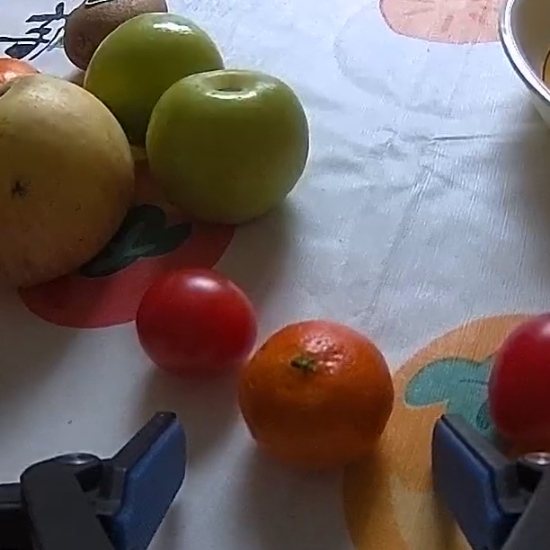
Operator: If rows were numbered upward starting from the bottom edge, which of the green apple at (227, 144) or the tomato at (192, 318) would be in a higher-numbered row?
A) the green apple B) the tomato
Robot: A
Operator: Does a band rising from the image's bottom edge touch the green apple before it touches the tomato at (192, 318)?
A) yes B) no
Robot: B
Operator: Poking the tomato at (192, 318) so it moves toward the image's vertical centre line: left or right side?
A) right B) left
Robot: B
